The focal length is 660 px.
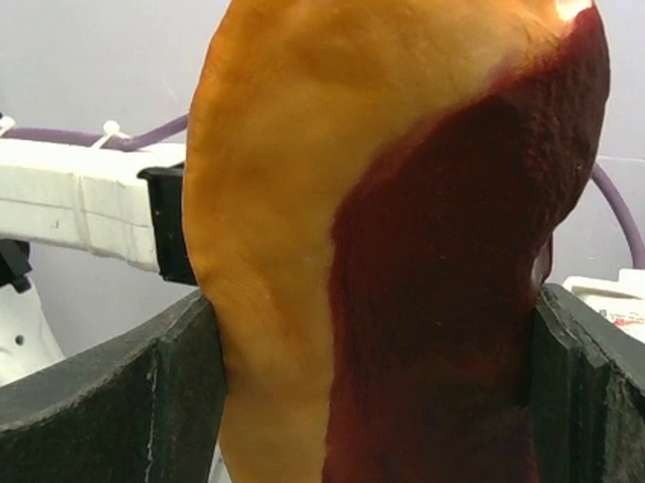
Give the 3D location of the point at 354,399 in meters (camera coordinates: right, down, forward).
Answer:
(0.006, 0.028, 0.121)

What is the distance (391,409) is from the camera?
0.120m

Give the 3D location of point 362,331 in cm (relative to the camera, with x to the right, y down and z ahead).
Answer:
(0.7, 1.6, 11.6)

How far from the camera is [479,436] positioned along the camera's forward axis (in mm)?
120

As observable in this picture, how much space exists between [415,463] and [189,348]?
0.046m

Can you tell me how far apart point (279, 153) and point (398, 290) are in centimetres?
3.0

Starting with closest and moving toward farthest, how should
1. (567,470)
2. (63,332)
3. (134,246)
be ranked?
1. (567,470)
2. (134,246)
3. (63,332)

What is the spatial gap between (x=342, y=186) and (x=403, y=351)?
3.2cm

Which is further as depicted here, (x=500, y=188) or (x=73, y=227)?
(x=73, y=227)

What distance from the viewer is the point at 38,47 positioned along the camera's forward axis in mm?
722

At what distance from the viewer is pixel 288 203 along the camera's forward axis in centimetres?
11.0

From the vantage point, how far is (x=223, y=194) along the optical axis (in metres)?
0.113

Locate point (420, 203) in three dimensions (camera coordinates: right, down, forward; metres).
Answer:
(0.016, -0.006, 0.105)

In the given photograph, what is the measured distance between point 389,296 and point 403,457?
0.033 metres

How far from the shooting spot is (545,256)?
0.113 metres

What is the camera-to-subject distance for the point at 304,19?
0.097 meters

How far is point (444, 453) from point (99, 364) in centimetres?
6.2

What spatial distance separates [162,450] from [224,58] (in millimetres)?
60

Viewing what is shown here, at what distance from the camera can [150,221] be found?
336mm

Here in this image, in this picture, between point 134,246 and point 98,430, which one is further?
point 134,246

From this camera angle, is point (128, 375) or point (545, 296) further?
point (545, 296)

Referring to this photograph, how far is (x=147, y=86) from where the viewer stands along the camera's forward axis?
72.2 cm

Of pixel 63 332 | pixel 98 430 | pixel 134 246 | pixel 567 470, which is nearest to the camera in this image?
pixel 98 430
